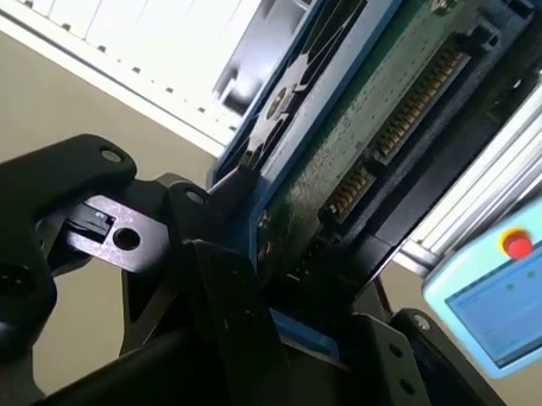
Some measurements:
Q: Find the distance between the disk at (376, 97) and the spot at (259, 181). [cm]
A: Somewhere around 4.8 cm.
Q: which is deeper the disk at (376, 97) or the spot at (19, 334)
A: Farther: the disk at (376, 97)
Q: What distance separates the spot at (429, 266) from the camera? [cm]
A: It's about 62.0 cm away.
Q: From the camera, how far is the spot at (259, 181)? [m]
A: About 0.144 m from the camera.
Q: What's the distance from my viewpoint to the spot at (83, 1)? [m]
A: That's 0.485 m.
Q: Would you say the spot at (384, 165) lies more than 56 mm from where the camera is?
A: Yes.
